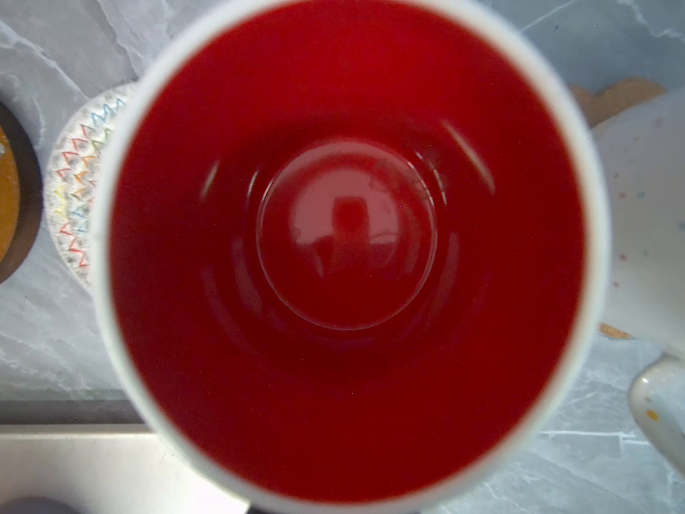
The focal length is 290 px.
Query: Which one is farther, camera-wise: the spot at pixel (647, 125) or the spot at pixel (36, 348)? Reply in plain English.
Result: the spot at pixel (36, 348)
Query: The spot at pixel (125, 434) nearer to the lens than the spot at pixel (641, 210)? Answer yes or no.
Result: no
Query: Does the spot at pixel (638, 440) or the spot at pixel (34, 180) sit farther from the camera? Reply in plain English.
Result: The spot at pixel (638, 440), I'd say.
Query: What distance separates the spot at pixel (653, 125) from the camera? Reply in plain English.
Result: Roughly 8.8 centimetres.
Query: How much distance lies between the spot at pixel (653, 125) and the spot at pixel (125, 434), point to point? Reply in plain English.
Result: Straight line: 25.0 centimetres.
